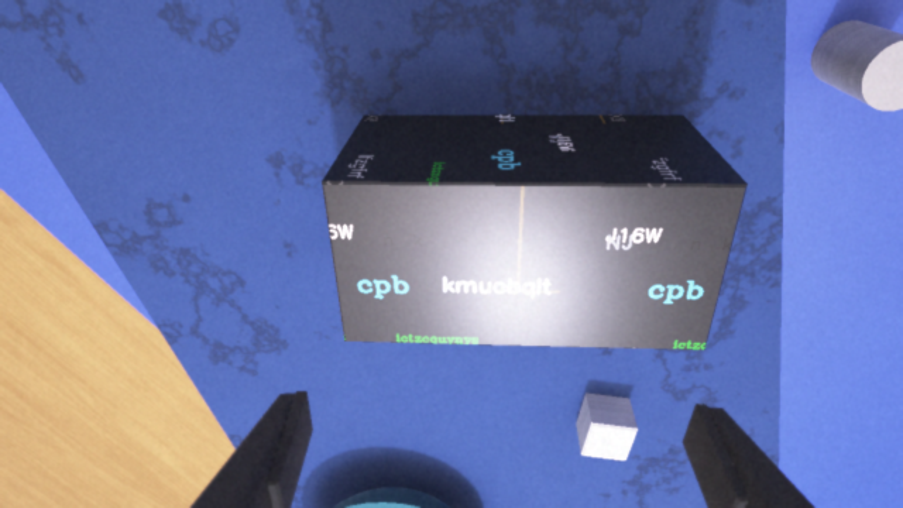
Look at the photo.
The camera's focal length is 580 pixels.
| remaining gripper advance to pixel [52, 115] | 15.2 cm |
